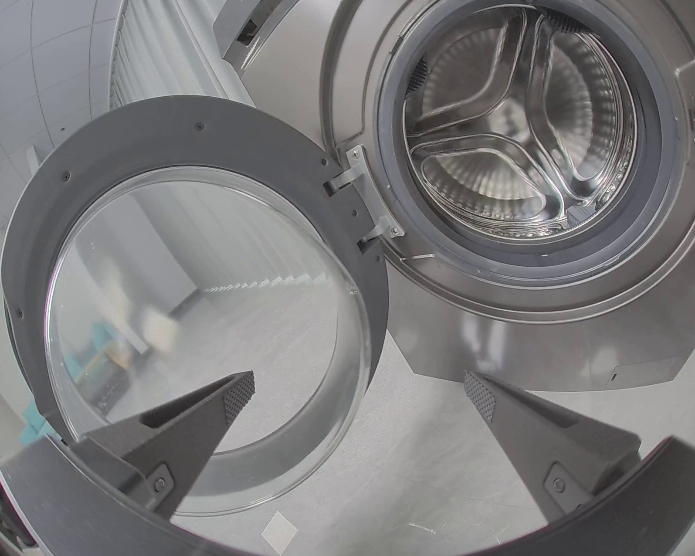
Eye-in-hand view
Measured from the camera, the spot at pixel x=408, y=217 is 0.278 m away.
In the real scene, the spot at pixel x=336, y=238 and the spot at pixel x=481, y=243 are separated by 0.208 m, point to point.
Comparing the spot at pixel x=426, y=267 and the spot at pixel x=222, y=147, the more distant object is the spot at pixel x=426, y=267.
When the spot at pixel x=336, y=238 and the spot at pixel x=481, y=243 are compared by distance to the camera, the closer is the spot at pixel x=336, y=238.
